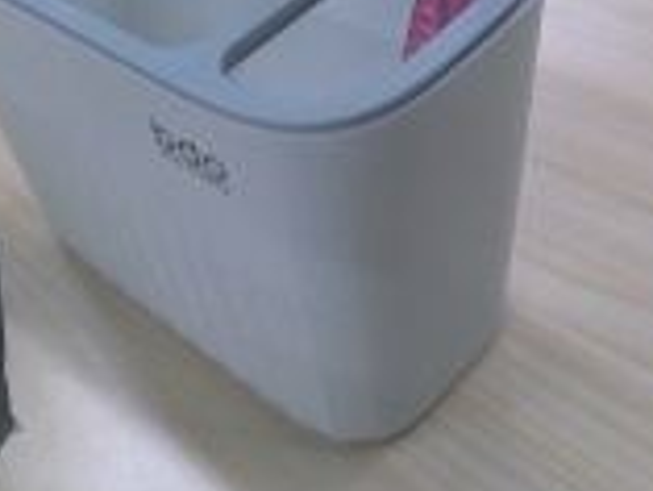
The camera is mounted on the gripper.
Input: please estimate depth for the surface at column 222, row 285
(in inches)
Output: 8.0 in.
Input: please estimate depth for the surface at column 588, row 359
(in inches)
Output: 9.5 in.
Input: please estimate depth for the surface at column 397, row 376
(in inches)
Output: 8.2 in.
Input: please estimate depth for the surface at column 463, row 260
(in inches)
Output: 7.8 in.
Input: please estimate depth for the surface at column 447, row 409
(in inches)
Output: 9.3 in.
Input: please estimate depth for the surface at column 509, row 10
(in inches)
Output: 6.3 in.
